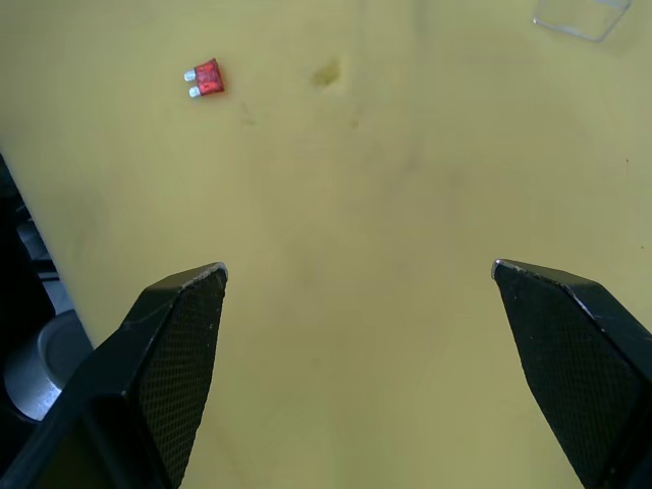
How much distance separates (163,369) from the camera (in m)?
0.07

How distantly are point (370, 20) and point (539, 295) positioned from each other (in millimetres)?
174

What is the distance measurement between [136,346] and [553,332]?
0.248 feet

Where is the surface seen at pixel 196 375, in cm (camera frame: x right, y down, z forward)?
(-2.6, 2.7, 7.9)

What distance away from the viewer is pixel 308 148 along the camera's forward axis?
197 mm

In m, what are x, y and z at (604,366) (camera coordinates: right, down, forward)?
(0.045, 0.020, 0.063)

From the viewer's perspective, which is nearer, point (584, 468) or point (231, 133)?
point (584, 468)

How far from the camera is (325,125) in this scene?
0.20 meters

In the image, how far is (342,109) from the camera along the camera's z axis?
0.651ft

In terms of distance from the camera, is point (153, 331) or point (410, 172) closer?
point (153, 331)

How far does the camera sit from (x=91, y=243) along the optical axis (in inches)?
7.83

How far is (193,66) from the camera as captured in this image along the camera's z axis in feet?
0.68

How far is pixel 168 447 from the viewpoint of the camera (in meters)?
0.07

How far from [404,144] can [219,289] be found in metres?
0.13

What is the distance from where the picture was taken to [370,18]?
203mm

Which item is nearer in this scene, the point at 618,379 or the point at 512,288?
the point at 618,379

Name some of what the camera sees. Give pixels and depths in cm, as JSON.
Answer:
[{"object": "red fuse", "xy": [206, 77], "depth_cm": 20.1}]
